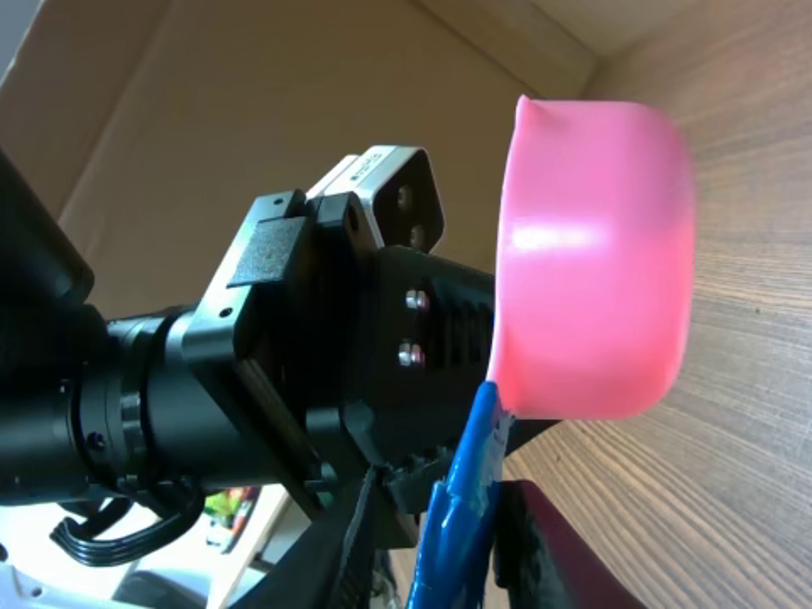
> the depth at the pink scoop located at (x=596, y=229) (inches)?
Close to 3.9 in.
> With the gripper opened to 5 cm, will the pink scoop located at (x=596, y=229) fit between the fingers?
Yes
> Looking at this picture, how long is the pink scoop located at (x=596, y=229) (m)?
0.066 m or so.
